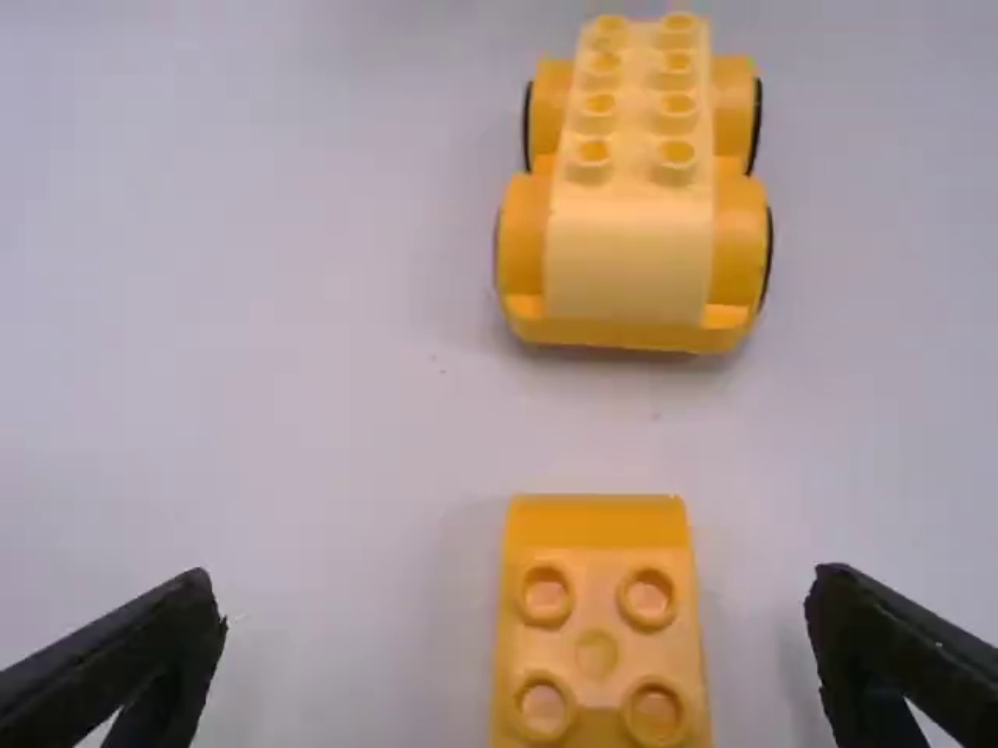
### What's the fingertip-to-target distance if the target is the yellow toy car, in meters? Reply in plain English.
The yellow toy car is located 0.068m from the end effector's fingertips.

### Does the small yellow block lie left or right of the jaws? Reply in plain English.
Aligning the TCP with the small yellow block requires a shift to the right.

